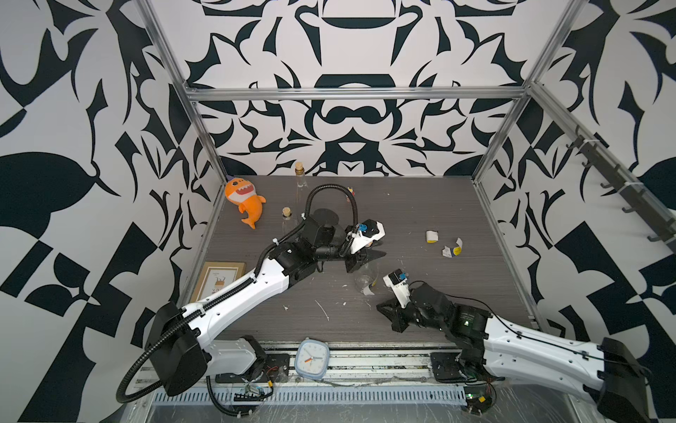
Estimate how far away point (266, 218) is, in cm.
112.0
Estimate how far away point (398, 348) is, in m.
0.809
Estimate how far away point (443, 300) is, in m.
0.591
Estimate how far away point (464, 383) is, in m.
0.683
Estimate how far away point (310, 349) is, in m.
0.765
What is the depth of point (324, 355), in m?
0.752
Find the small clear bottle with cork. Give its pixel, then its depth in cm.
(287, 212), 76.5 cm
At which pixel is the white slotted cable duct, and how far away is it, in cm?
(407, 395), 72.1 cm
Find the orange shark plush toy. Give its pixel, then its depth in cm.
(248, 202), 106.1 cm
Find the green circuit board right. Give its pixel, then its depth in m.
(479, 399), 0.719 m
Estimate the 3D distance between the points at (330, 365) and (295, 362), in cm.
10.5
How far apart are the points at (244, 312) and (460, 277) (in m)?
0.771
